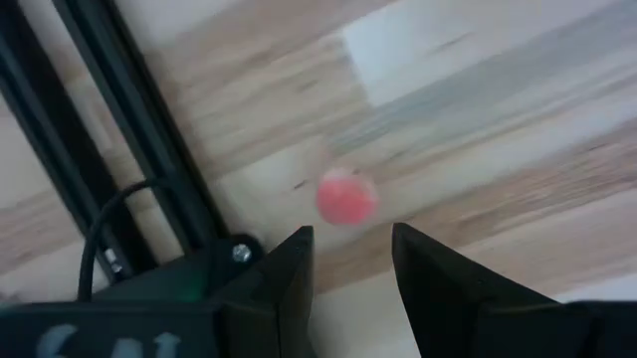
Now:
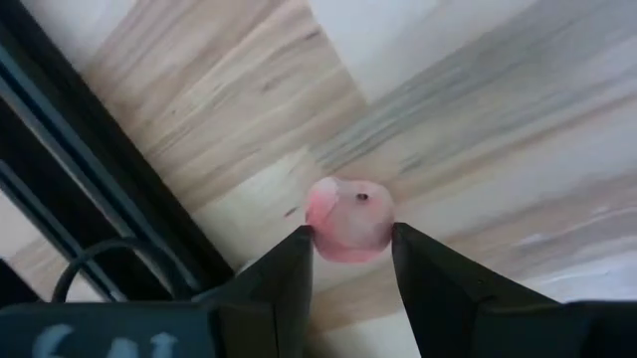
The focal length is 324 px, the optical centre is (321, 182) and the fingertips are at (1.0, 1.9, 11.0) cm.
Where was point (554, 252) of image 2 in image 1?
[491, 222]
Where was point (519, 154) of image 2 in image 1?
[479, 148]
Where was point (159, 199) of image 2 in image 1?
[187, 165]
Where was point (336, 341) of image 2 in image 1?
[326, 304]
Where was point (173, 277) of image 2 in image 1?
[188, 233]
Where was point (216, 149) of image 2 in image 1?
[244, 131]
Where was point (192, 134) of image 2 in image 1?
[230, 115]
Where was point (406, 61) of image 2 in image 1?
[412, 79]
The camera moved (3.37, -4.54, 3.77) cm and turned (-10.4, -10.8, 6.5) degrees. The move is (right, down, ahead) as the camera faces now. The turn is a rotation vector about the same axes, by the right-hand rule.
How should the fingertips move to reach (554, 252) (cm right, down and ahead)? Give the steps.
Same point in image 1: (491, 222)
Lens distortion: small
Corrected for the turn = (491, 222) rotated by (10.4, 10.8, -6.5) degrees = (579, 138)
Shift in y = 138 − 252 = -114 px
Pixels from centre = 138 − 182 = -44 px
Depth = (focal length × move down − pixels from centre × move ahead) / shift = (324 × (-4.54) − (-44) × 3.77) / (-114) = (-1470.96 − (-165.88)) / (-114) = -1305.08 / (-114) = 11.4 cm
Right of the camera = (x − centre x) × depth / focal length = (554 − 321) × 11.4 / 324 = 8.2 cm
Down from the camera = (y − centre y) × depth / focal length = (252 − 182) × 11.4 / 324 = 2.5 cm
From the fingertips = (right, down, depth) − fingertips = (8.2, 2.5, 11.4) − (1.0, 1.9, 11.0) = (7.2, 0.6, 0.4) cm
Between the fingers? no
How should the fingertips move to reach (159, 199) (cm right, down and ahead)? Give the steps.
Same point in image 1: (187, 165)
Lens distortion: small
Corrected for the turn = (187, 165) rotated by (10.4, 10.8, -6.5) degrees = (248, 119)
Shift in x = 248 − 159 = 89 px
Pixels from centre = 248 − 321 = -73 px
Depth = (focal length × move right − pixels from centre × move ahead) / shift = (324 × 3.37 − (-73) × 3.77) / 89 = (1091.88 − (-275.21)) / 89 = 1367.09 / 89 = 15.4 cm
Right of the camera = (x − centre x) × depth / focal length = (159 − 321) × 15.4 / 324 = -7.7 cm
Down from the camera = (y − centre y) × depth / focal length = (199 − 182) × 15.4 / 324 = 0.8 cm
From the fingertips = (right, down, depth) − fingertips = (-7.7, 0.8, 15.4) − (1.0, 1.9, 11.0) = (-8.7, -1.1, 4.4) cm
Between the fingers? no
